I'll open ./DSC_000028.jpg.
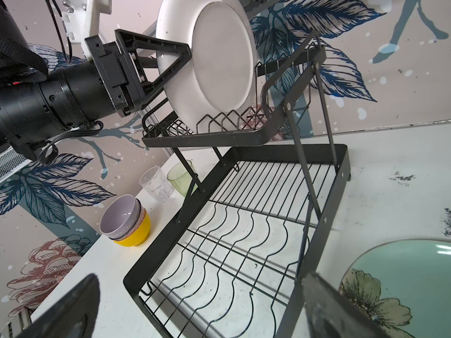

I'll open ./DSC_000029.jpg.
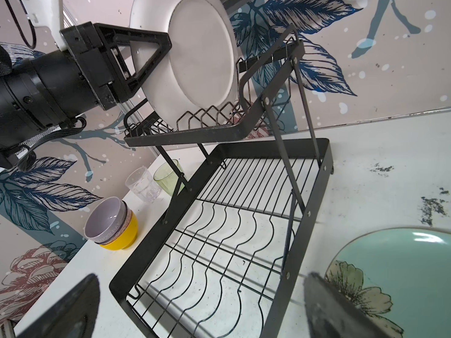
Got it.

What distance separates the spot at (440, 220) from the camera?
31.4 cm
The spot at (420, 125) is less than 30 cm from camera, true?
No
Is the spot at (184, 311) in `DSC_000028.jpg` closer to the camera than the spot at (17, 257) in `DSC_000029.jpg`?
Yes
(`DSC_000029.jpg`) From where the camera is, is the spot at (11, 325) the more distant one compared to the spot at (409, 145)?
Yes
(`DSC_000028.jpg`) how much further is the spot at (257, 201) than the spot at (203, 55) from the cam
20.4 cm
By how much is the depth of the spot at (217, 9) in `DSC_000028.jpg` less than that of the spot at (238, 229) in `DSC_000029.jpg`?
14.2 cm
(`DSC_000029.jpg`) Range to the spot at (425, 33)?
40.6 cm
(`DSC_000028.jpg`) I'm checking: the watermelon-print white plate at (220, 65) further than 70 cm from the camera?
No
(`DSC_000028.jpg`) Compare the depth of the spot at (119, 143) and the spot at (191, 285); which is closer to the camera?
The spot at (191, 285)
